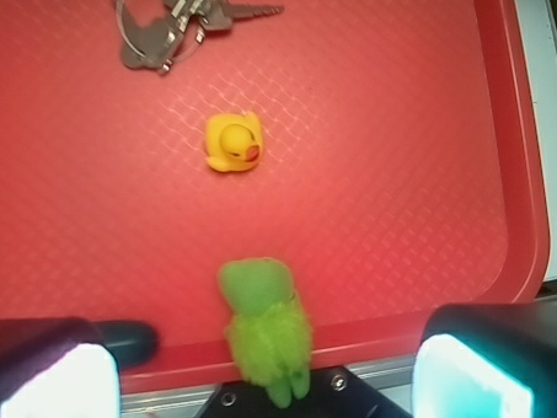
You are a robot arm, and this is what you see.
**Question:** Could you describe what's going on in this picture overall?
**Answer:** A red tray with a textured surface holds a small yellow rubber duck and a bunch of keys on a ring. A fuzzy green plush toy lies across the tray's near rim, and parts of a gripper show along the bottom of the view.

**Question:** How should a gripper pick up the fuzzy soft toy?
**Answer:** Close gently around the middle of its body, since it is soft and will squash, and lift it clear of the rim.

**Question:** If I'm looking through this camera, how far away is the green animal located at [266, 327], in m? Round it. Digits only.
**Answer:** 0.19

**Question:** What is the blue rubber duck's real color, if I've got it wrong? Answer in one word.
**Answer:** Yellow

